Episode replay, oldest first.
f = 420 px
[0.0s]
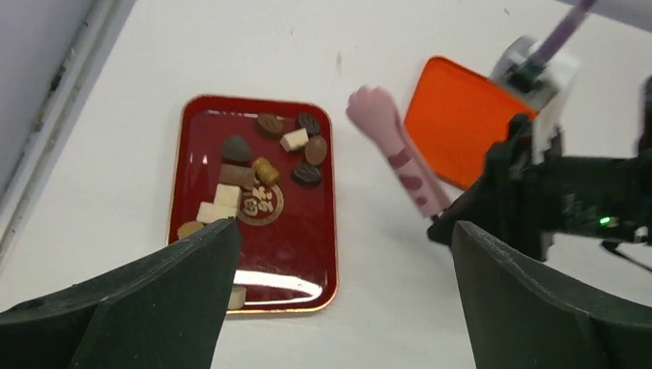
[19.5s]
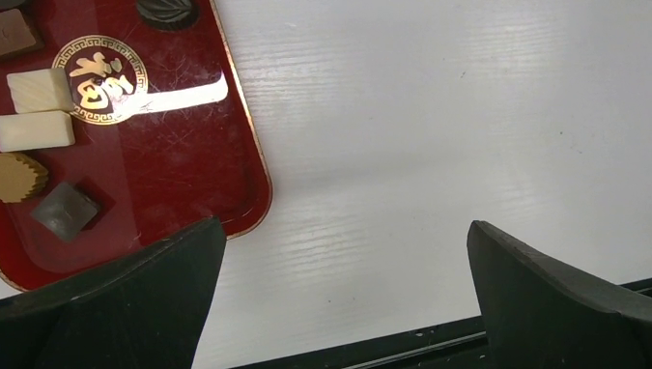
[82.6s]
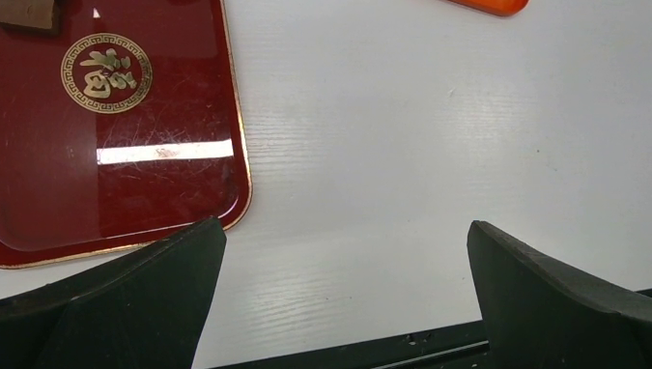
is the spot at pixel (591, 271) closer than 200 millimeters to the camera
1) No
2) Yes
1
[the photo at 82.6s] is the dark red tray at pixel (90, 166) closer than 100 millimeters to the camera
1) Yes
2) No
2
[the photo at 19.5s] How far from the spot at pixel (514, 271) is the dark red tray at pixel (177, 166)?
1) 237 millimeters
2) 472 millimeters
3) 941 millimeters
1
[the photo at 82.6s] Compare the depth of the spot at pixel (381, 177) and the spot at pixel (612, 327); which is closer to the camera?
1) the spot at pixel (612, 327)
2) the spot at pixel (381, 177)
1
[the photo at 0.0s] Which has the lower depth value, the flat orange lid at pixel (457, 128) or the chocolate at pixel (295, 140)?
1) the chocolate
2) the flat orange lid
1
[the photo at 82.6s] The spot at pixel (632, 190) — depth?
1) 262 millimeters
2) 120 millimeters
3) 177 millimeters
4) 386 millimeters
4
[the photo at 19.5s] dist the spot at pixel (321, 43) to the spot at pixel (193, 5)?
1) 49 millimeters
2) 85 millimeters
2
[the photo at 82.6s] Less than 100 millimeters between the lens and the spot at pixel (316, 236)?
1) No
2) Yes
1
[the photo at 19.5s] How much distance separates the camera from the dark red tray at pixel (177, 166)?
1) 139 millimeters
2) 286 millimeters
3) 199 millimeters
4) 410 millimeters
2
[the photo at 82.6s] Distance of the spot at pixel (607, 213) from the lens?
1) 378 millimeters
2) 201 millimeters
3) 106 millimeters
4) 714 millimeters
1
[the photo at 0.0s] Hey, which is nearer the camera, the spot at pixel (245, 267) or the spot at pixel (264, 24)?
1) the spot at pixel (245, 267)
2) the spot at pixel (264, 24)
1
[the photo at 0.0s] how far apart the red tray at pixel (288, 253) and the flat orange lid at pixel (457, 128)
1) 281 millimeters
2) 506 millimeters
1
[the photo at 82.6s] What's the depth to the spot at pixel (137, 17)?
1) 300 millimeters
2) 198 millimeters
1
